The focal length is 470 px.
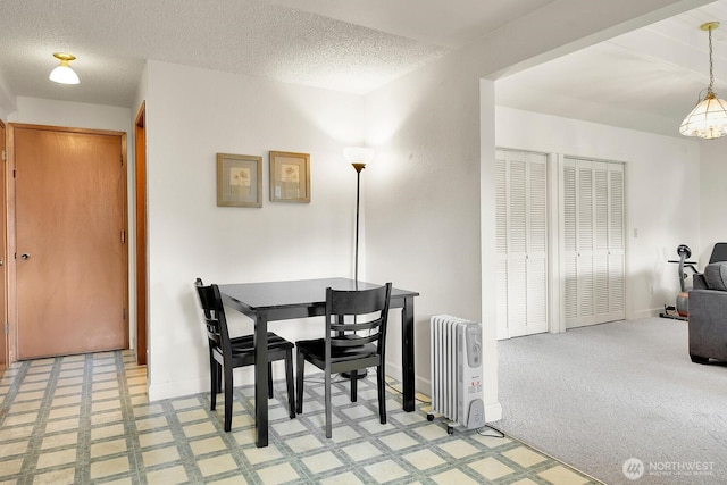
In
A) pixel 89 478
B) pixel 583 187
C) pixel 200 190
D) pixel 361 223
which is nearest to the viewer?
pixel 89 478

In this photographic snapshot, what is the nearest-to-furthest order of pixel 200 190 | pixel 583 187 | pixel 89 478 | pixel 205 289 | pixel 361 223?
pixel 89 478
pixel 205 289
pixel 200 190
pixel 361 223
pixel 583 187

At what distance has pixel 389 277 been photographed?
151 inches

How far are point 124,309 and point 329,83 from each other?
2947mm

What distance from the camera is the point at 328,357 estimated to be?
105 inches

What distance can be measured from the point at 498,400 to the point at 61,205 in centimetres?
415

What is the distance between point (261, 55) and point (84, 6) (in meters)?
1.07

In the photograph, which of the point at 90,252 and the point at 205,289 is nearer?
the point at 205,289

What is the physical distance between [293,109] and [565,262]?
11.4 feet

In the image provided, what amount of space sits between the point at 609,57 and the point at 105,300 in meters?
4.91

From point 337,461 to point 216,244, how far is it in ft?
6.08

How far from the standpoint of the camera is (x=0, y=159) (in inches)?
157

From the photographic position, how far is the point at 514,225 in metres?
4.97

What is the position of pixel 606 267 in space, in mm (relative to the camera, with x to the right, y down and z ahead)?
(2937, 303, 5734)

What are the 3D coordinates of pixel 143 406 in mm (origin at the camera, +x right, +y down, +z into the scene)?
(-1465, 1090, 3156)

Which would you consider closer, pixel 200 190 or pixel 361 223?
pixel 200 190

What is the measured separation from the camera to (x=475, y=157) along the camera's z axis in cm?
291

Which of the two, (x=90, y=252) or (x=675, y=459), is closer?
(x=675, y=459)

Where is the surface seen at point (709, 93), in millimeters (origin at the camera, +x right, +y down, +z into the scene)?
(2763, -1189, 3783)

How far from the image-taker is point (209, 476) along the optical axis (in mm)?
2215

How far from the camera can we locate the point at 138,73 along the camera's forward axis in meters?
3.58

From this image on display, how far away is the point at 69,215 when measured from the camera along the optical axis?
443 centimetres

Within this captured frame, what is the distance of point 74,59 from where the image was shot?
10.7 ft
